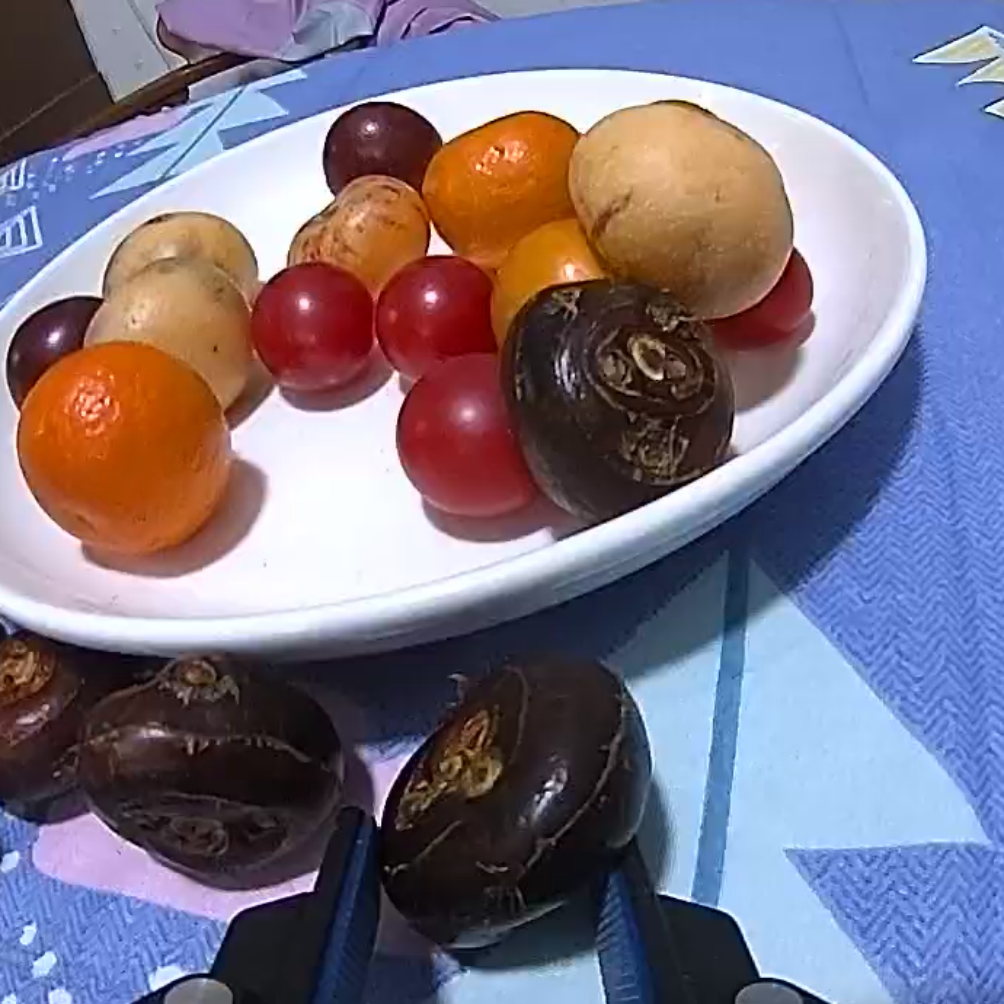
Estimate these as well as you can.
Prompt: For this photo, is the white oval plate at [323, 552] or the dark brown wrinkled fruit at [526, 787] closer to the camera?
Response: the dark brown wrinkled fruit

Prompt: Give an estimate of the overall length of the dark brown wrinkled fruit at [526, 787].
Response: 4.1cm

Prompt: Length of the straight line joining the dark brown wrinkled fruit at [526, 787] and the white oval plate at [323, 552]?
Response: 8.8cm

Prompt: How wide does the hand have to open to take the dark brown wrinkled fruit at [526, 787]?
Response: 2.8cm

